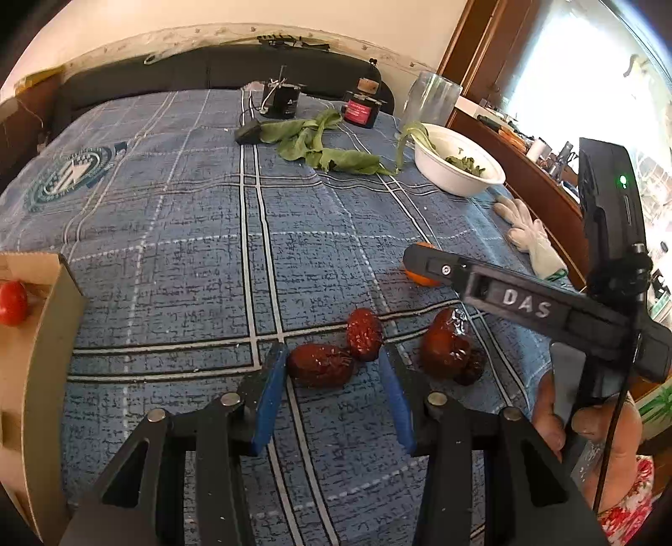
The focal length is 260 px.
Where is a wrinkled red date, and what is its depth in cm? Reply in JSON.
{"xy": [319, 366], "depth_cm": 11.5}
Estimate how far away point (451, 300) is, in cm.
18.3
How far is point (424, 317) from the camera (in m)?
0.168
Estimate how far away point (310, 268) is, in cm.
16.4
